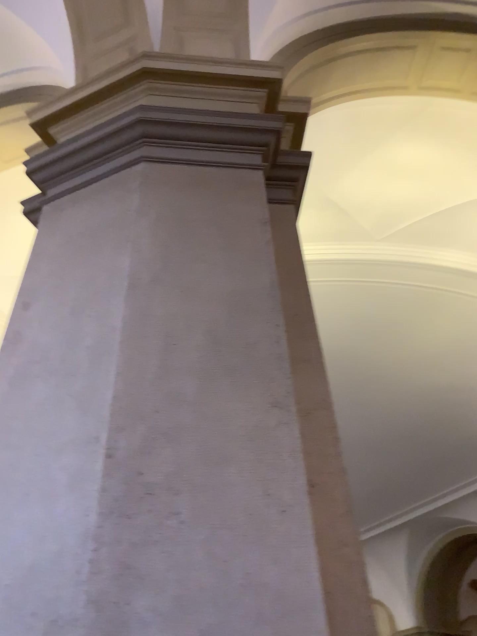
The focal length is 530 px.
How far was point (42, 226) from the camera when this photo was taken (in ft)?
8.09

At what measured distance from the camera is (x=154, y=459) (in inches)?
56.5

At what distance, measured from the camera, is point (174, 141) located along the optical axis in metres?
2.50

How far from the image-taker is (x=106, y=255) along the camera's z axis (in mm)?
2059

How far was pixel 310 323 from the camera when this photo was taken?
2109mm

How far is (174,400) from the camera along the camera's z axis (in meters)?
1.57

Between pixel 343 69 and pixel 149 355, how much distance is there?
3.54m

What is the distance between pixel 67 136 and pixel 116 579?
7.79ft

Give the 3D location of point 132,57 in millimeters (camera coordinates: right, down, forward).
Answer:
(-659, -1585, 3238)

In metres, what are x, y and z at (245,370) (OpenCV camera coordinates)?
(0.02, 0.17, 1.67)

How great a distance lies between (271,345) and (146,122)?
140cm

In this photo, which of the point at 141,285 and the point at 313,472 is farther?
the point at 141,285

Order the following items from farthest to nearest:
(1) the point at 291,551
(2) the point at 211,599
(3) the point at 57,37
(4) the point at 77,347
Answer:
(3) the point at 57,37 > (4) the point at 77,347 > (1) the point at 291,551 > (2) the point at 211,599

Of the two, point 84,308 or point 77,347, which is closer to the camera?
point 77,347

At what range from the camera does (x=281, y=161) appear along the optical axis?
2.65 m

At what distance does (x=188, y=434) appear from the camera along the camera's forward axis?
58.9 inches

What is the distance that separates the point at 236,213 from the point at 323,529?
1.27 meters

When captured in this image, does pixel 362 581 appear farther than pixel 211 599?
Yes

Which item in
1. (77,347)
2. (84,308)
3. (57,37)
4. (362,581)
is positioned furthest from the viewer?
(57,37)

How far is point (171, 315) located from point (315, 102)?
3.36 m

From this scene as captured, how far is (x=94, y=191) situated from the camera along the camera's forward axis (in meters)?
2.43

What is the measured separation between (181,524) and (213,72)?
2.35m

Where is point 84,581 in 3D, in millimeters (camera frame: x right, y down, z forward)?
(-362, 618, 1236)
